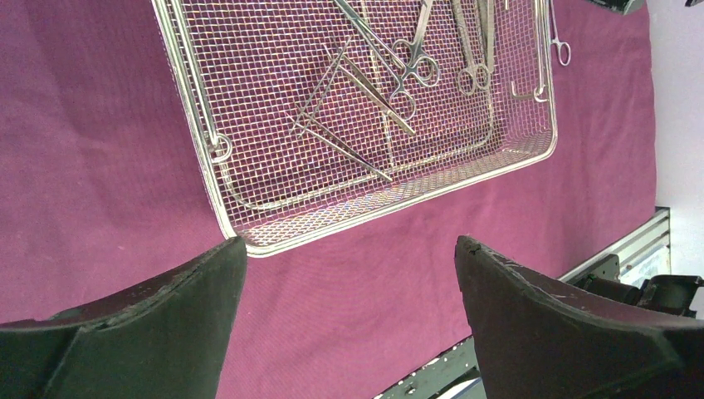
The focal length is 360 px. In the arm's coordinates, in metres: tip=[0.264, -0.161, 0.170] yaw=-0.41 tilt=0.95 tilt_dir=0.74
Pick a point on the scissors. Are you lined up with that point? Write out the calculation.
Scissors: at (418, 60)
Spot straight below the gripper: (254, 216)
Error right in the picture ≈ 0.160 m
Error up in the picture ≈ 0.148 m
Picture right, in the arm's axes = (cos(yaw), sin(yaw)) = (cos(-0.41), sin(-0.41)) = (0.917, -0.399)
Picture up, in the arm's axes = (-sin(yaw), cos(yaw)) = (0.399, 0.917)
Move = error right * picture right + error up * picture up = 0.160 * (0.917, -0.399) + 0.148 * (0.399, 0.917) = (0.206, 0.072) m
New position = tip + move = (0.264, -0.161) + (0.206, 0.072) = (0.470, -0.089) m
Length of the move = sqrt(0.206^2 + 0.072^2) = 0.218 m
Lined up (within 0.02 m)? 0.218 >= 0.02, so no
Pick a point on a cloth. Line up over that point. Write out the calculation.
Cloth: at (350, 313)
Spot straight below the gripper: (254, 216)
Error right in the picture ≈ 0.092 m
Error up in the picture ≈ -0.099 m
Picture right, in the arm's axes = (cos(yaw), sin(yaw)) = (cos(-0.41), sin(-0.41)) = (0.917, -0.399)
Picture up, in the arm's axes = (-sin(yaw), cos(yaw)) = (0.399, 0.917)
Move = error right * picture right + error up * picture up = 0.092 * (0.917, -0.399) + (-0.099) * (0.399, 0.917) = (0.045, -0.127) m
New position = tip + move = (0.264, -0.161) + (0.045, -0.127) = (0.309, -0.288) m
Length of the move = sqrt(0.045^2 + (-0.127)^2) = 0.135 m
Lined up before moving (within 0.02 m)? 0.135 >= 0.02, so no
